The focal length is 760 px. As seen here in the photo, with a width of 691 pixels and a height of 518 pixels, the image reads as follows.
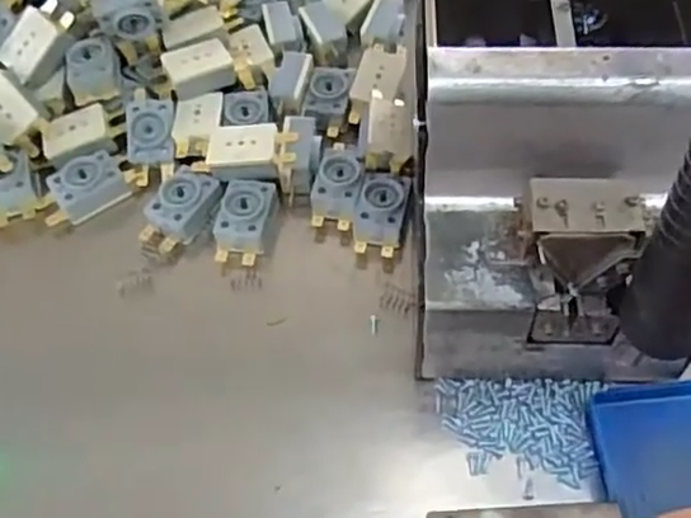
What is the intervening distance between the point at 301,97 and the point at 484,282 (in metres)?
0.196

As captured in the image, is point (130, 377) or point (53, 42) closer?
point (130, 377)

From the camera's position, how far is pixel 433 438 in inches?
14.12

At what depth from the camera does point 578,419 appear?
35.4 centimetres

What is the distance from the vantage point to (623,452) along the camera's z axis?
1.124 ft

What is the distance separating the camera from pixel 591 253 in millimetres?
295

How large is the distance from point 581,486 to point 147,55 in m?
0.348

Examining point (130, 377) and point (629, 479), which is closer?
point (629, 479)

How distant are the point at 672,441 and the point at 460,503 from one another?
10.2 centimetres

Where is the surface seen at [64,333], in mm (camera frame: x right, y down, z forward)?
(-148, 39, 415)

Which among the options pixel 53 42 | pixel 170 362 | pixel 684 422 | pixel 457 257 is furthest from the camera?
pixel 53 42

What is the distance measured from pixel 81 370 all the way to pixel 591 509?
255mm

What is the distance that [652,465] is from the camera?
342 millimetres

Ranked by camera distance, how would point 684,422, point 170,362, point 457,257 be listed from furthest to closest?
1. point 170,362
2. point 684,422
3. point 457,257

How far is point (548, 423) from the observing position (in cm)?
35.5

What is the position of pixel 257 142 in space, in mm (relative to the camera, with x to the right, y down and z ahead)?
(-48, -65, 422)

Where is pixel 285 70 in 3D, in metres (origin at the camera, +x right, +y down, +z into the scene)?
(-0.036, -0.116, 0.462)

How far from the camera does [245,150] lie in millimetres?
421

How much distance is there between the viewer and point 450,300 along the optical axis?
1.007 ft

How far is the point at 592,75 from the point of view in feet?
0.916

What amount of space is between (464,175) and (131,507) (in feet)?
0.692

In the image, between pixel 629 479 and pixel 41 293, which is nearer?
pixel 629 479

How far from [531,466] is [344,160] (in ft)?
0.619
